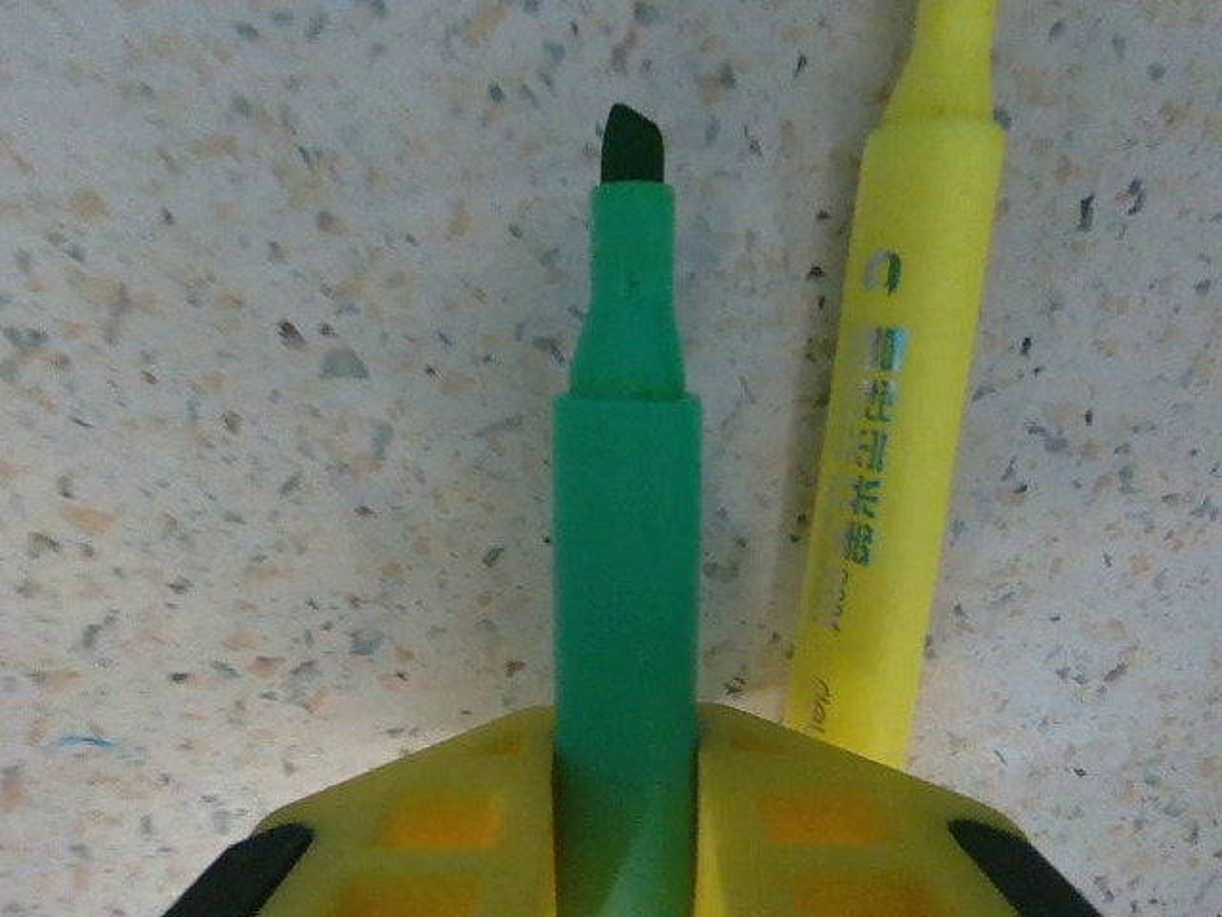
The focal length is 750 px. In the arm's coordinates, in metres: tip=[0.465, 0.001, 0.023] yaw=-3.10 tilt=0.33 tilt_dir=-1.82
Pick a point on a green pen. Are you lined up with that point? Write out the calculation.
Green pen: pixel (625, 533)
Spot straight below the gripper: (624, 744)
Error right in the image ≈ -0.001 m
Error up in the image ≈ 0.031 m
Image right, in the arm's axes = (cos(yaw), sin(yaw)) = (cos(-3.10), sin(-3.10)) = (-0.999, -0.042)
Image up, in the arm's axes = (-sin(yaw), cos(yaw)) = (0.042, -0.999)
Move = error right · image right + error up · image up = -0.001 · (-0.999, -0.042) + 0.031 · (0.042, -0.999) = (0.002, -0.031) m
Target = tip + move = (0.465, 0.001) + (0.002, -0.031) = (0.467, -0.030) m
Distance to move = √(0.002² + (-0.031)²) = 0.031 m
Lined up (within 0.02 m)? 0.031 ≥ 0.02, so no
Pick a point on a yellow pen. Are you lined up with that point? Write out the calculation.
Yellow pen: pixel (930, 163)
Spot straight below the gripper: (624, 744)
Error right in the image ≈ 0.033 m
Error up in the image ≈ 0.068 m
Image right, in the arm's axes = (cos(yaw), sin(yaw)) = (cos(-3.10), sin(-3.10)) = (-0.999, -0.042)
Image up, in the arm's axes = (-sin(yaw), cos(yaw)) = (0.042, -0.999)
Move = error right · image right + error up · image up = 0.033 · (-0.999, -0.042) + 0.068 · (0.042, -0.999) = (-0.030, -0.069) m
Target = tip + move = (0.465, 0.001) + (-0.030, -0.069) = (0.435, -0.068) m
Distance to move = √((-0.030)² + (-0.069)²) = 0.075 m
Lined up (within 0.02 m)? 0.075 ≥ 0.02, so no
